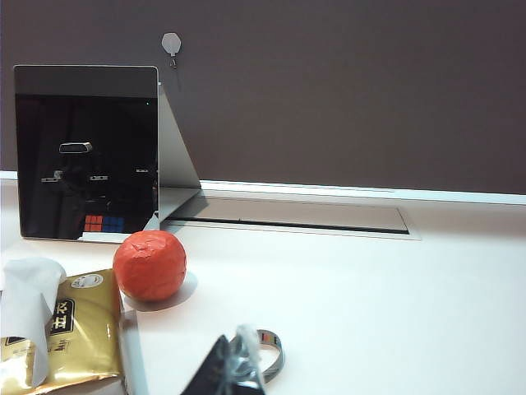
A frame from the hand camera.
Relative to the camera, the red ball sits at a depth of 14 inches.
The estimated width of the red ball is 3 inches.
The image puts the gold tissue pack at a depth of 10 inches.
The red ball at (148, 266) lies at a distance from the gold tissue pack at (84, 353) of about 5 inches.
